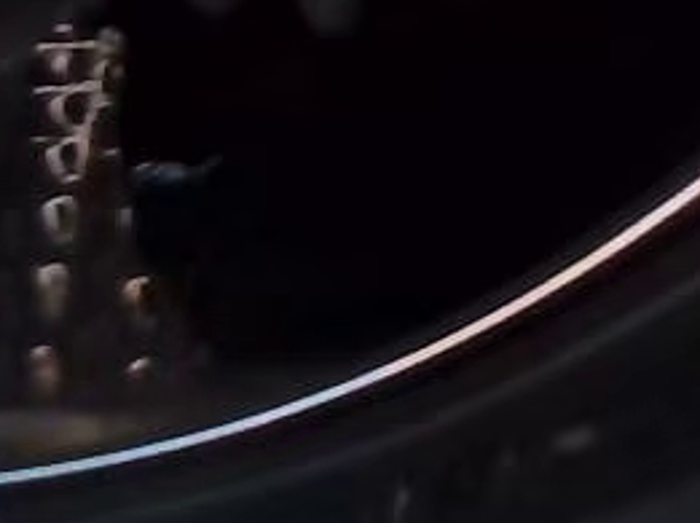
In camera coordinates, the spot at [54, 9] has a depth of 61 mm.
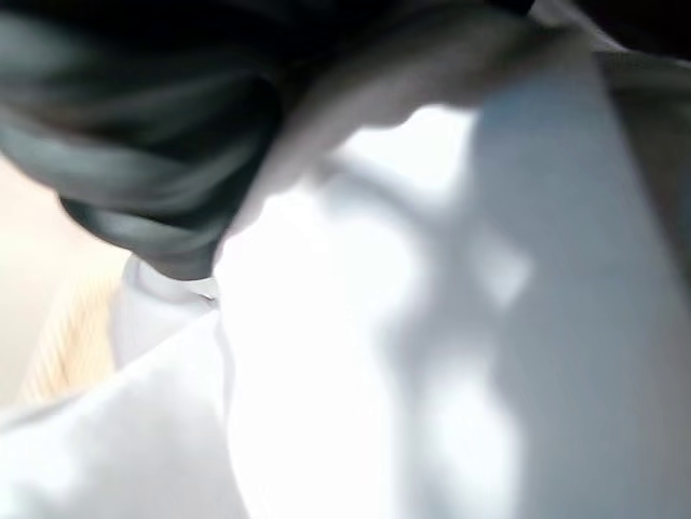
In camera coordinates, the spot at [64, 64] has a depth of 62 mm.
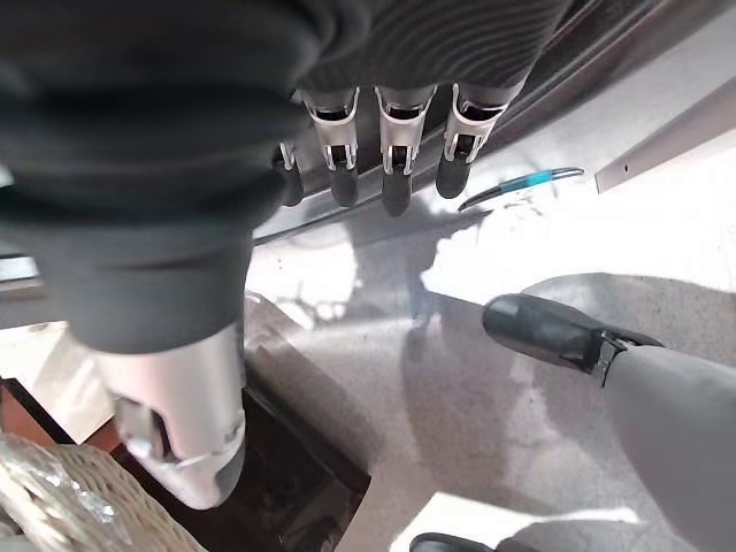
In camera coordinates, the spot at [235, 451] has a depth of 85 mm.
